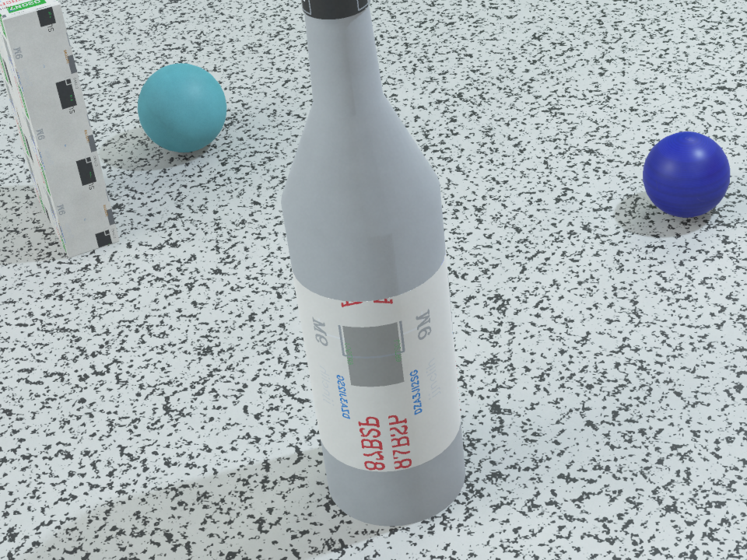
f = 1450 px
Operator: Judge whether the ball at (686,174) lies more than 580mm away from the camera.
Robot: Yes.
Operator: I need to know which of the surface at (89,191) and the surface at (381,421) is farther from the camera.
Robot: The surface at (89,191).
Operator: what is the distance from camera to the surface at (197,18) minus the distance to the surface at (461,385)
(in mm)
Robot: About 439mm.
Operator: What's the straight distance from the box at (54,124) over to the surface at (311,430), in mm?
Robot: About 279mm.
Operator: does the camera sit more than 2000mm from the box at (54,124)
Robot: No.
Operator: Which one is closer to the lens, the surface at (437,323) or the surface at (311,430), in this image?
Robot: The surface at (437,323).
